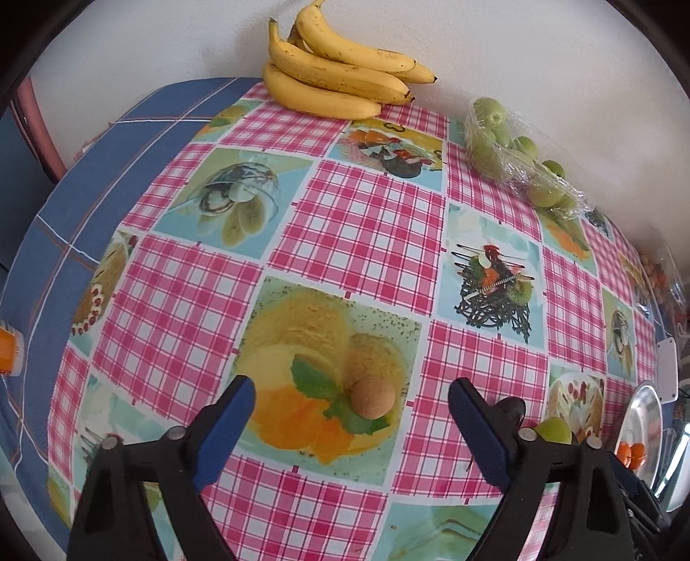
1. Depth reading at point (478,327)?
18.2 centimeters.
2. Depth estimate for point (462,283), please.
19.4 centimeters.
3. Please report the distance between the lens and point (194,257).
17.2 centimeters.
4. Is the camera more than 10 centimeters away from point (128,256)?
Yes.
